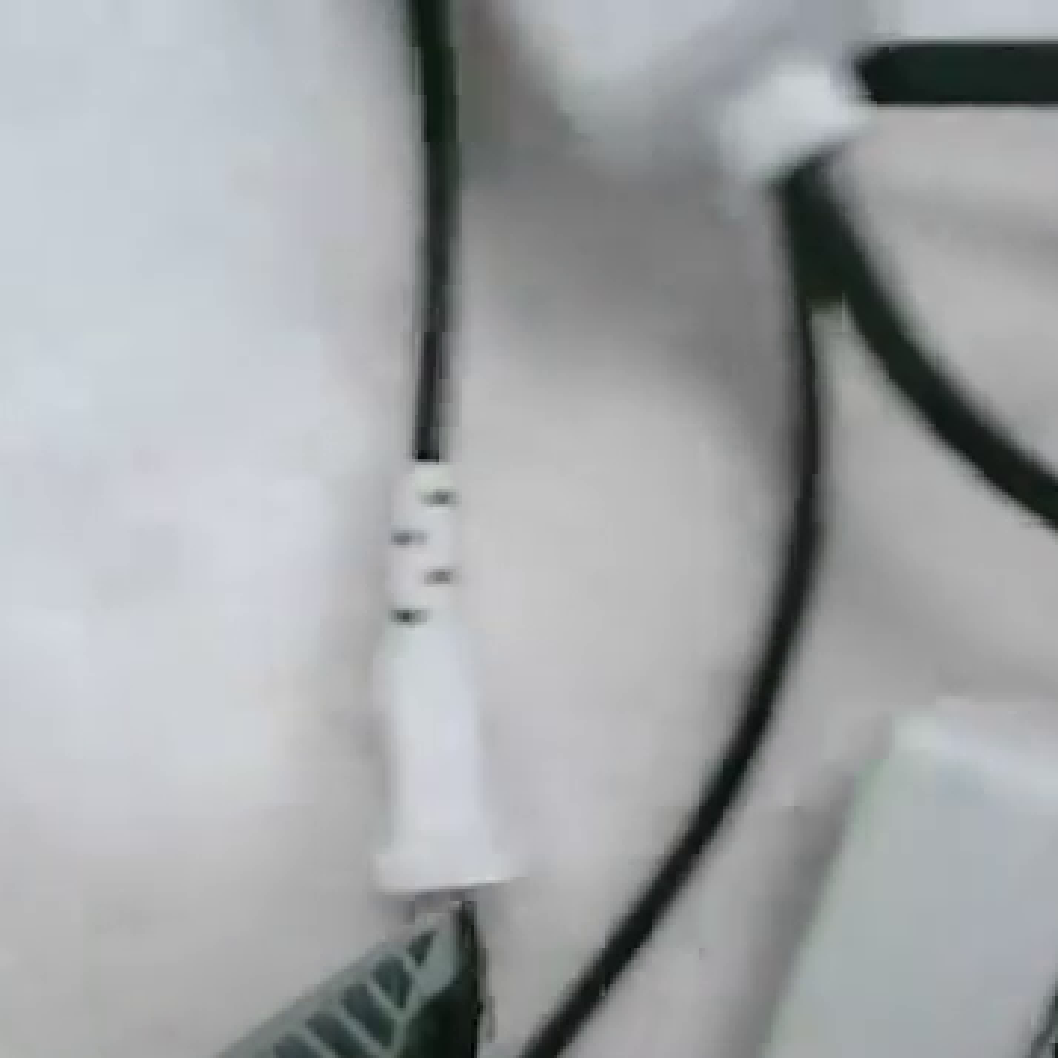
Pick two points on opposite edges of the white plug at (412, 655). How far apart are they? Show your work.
Physical size ≈ 3.9 cm
Edge pixels: (393, 521), (447, 887)
Apparent size = √((447 − 393)² + (887 − 521)²) = 370 px
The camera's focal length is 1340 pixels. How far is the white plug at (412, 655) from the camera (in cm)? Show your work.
Distance = focal length × physical size ÷ apparent size = 1340 × 3.9 ÷ 370 = 14.1 cm
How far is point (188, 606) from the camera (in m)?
0.137
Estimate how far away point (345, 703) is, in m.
0.138
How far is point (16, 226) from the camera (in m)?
0.130
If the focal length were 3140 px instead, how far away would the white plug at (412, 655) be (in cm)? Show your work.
Distance = focal length × physical size ÷ apparent size = 3140 × 3.9 ÷ 370 = 33.1 cm
